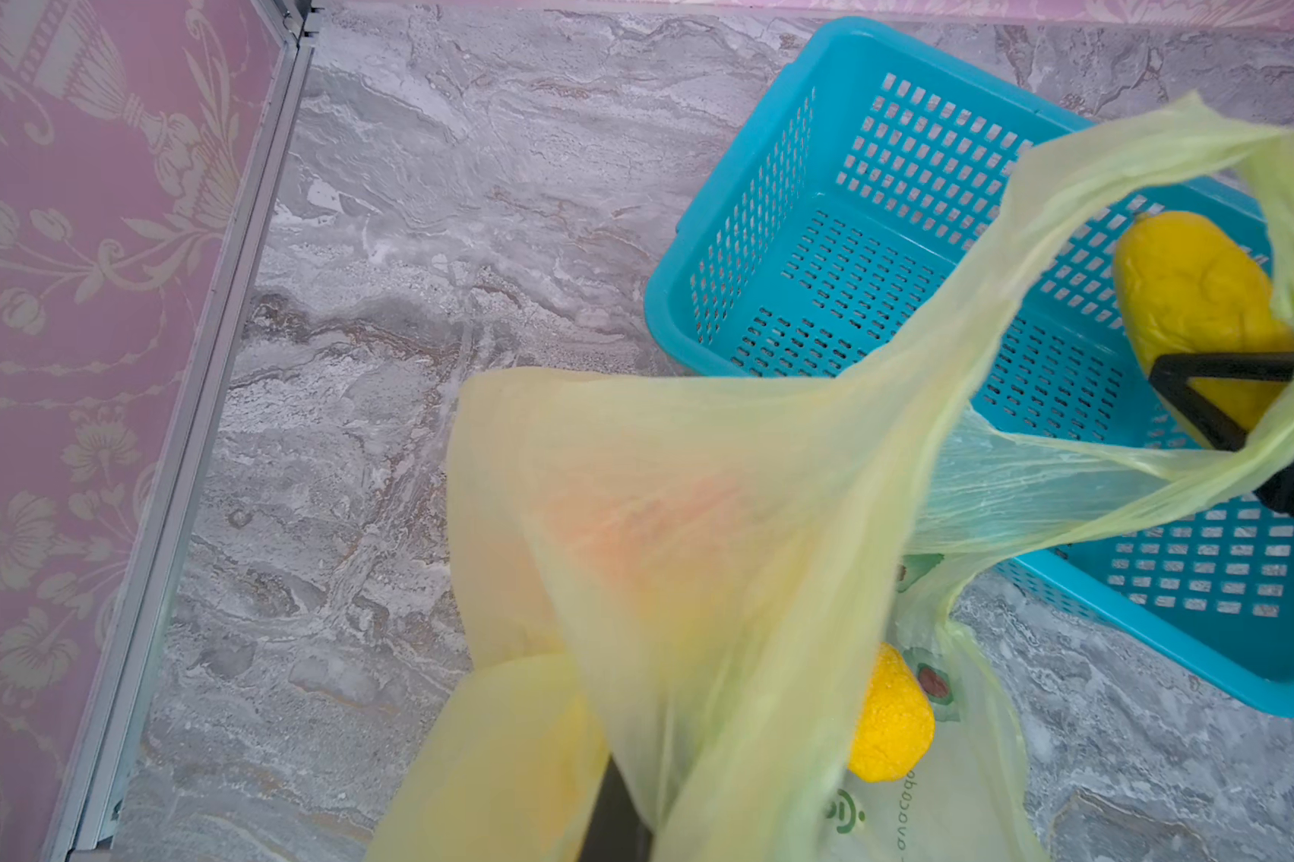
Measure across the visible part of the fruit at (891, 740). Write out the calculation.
True span ≈ 5.7 cm
Edges: (880, 781), (911, 673)
Apparent span = √((911 − 880)² + (781 − 673)²) = 112 px
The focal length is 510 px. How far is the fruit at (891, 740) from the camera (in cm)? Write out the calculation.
Distance = focal length × true span ÷ apparent span = 510 × 5.7 ÷ 112 = 26.0 cm
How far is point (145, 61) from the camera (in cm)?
36.8
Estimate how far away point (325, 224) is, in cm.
39.4
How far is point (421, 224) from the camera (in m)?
0.397
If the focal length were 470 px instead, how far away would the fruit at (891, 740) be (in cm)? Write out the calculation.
Distance = focal length × true span ÷ apparent span = 470 × 5.7 ÷ 112 = 23.9 cm
